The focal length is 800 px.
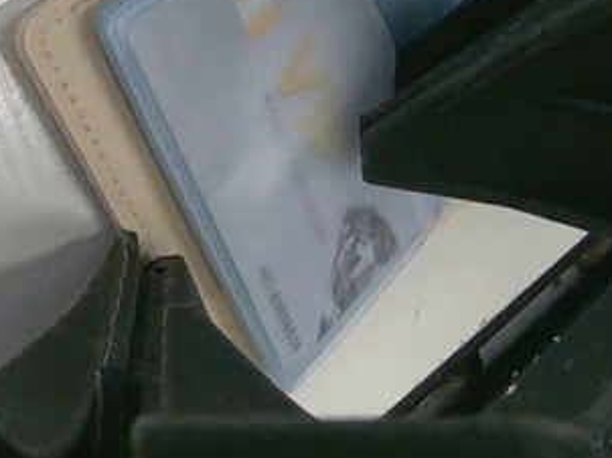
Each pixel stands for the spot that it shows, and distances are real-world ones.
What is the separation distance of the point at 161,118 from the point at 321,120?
0.038 m

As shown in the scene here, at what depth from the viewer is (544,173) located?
14.8 cm

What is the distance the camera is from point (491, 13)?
0.161 metres

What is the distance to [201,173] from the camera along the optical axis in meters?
0.144

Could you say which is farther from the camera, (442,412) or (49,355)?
(442,412)

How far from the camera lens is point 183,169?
0.141m

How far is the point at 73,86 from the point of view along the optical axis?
0.125 meters

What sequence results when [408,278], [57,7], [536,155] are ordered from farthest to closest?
1. [408,278]
2. [536,155]
3. [57,7]

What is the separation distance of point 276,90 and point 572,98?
51mm

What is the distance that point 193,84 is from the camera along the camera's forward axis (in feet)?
0.448

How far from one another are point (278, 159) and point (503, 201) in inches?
1.68

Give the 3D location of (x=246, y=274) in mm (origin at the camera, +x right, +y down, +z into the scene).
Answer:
(-12, 9, 158)

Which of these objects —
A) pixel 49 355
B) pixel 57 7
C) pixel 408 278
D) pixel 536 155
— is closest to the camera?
pixel 49 355

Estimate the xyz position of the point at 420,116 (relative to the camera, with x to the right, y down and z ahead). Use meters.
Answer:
(0.021, -0.021, 0.149)

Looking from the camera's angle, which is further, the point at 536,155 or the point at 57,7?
the point at 536,155

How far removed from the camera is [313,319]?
0.176 m

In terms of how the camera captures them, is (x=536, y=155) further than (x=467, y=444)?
Yes

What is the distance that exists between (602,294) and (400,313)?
0.113 metres

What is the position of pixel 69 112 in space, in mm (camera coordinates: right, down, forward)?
(-39, -19, 127)

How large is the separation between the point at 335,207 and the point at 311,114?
0.023 metres

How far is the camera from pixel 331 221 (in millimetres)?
171

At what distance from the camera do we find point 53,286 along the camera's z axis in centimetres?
13.9

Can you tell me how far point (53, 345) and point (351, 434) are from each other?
69 millimetres
